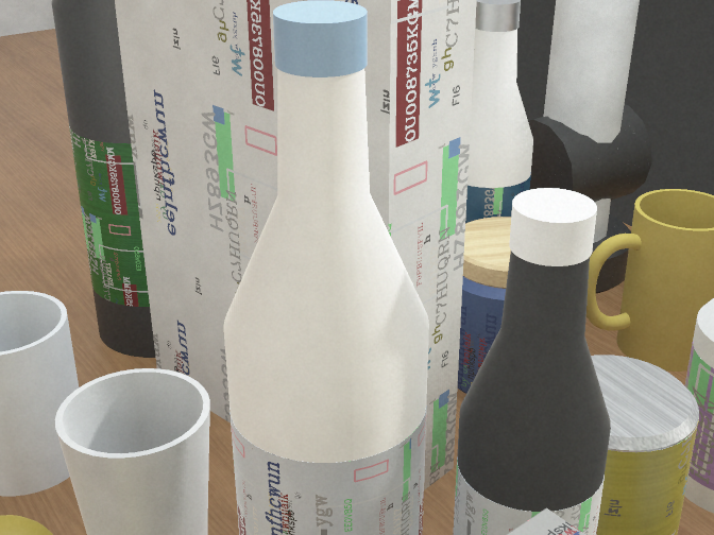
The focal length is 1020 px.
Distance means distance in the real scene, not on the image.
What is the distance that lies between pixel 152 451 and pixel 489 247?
274mm

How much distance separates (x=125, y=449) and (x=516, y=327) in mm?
216

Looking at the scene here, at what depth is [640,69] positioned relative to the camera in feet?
4.147

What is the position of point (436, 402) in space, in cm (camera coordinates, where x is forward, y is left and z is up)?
(55.4, -4.3, -7.4)

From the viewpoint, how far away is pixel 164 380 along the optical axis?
48.1 centimetres

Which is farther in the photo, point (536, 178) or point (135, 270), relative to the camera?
point (536, 178)

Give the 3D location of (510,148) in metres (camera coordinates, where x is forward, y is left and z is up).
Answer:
(0.657, -0.099, 0.077)

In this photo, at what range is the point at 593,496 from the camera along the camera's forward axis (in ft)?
1.312

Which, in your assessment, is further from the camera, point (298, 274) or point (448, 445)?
point (448, 445)

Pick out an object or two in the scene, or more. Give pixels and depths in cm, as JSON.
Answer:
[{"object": "bottle", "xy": [537, 382], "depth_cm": 37.6}, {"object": "mug", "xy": [666, 273], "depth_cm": 65.0}]

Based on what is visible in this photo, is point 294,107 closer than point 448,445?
Yes

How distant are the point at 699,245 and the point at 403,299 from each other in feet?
1.119

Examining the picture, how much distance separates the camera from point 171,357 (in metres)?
0.655

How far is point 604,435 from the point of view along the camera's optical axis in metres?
0.392

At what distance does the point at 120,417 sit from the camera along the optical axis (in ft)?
1.594

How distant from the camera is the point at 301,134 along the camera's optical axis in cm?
33.2

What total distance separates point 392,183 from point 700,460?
24.0 centimetres

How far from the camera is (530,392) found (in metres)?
0.377
